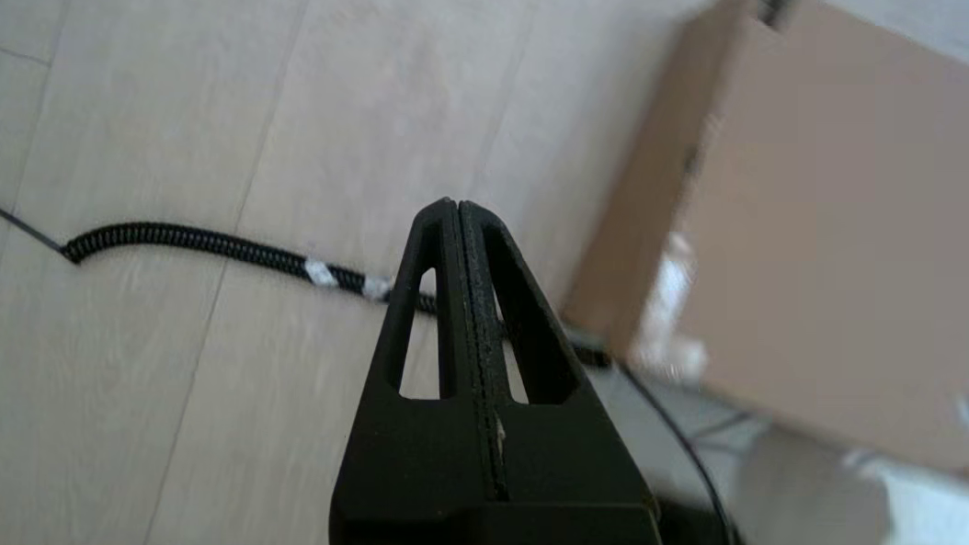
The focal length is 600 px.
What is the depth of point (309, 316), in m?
0.59
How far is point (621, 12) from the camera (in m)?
0.53
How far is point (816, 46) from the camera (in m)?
0.44
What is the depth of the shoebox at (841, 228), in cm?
44.9
